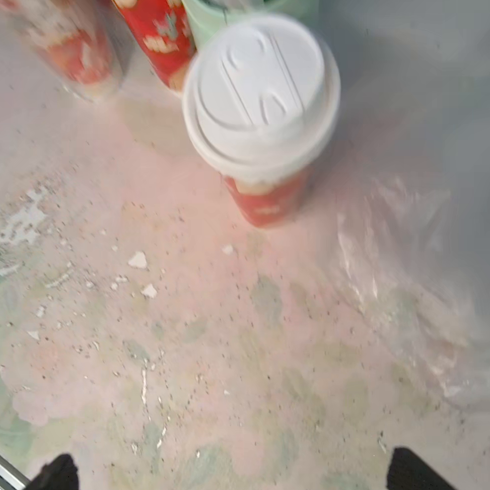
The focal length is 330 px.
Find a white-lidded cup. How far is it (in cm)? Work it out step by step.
Pixel: (261, 88)
Endpoints: (216, 34), (310, 166)
Apparent span = sqrt((310 - 216)^2 + (166 - 34)^2) = 162 px
Physical span: about 9.0 cm
Depth = focal length * physical span / apparent span = 330 * 9.0 / 162 = 18.3 cm
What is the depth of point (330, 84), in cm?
18.3
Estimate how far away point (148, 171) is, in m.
0.39
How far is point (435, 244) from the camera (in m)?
0.33
